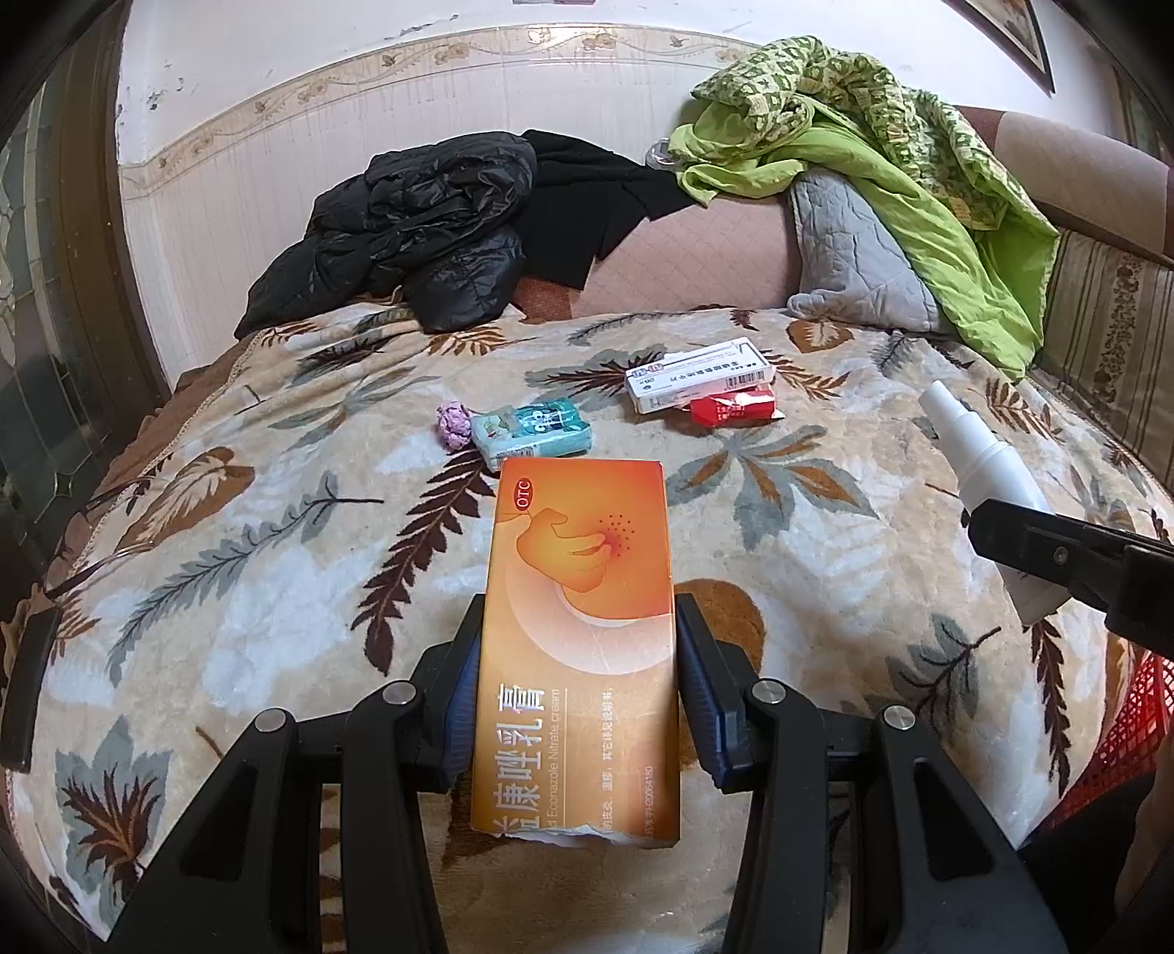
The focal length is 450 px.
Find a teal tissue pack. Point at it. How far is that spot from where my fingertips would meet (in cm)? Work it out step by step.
Where the fingertips would meet: at (583, 606), depth ≈ 13.1 cm
Teal tissue pack: at (529, 434), depth ≈ 29.4 cm
Ahead = object depth - fingertip depth = 29.4 - 13.1 = 16.3 cm
Right of the fingertips ≈ -3.6 cm
Down from the fingertips ≈ -7.1 cm
Straight-line distance = √(ahead² + right² + down²) = √(16.3² + (-3.6)² + (-7.1)²) = 18.1 cm
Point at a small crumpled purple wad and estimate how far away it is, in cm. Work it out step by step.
Position in the image: (453, 424)
Edges: (453, 401), (453, 452)
Apparent size = 452 - 401 = 51 px
Real size ≈ 3.6 cm
Depth = focal length × real size / apparent size = 450 × 3.6 / 51 = 31.8 cm
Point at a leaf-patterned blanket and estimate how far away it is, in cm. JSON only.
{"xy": [257, 529], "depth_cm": 24.9}
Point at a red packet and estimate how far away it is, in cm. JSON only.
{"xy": [734, 408], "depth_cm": 30.8}
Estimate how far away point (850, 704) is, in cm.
14.6
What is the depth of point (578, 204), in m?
0.575
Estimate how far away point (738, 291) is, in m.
0.640
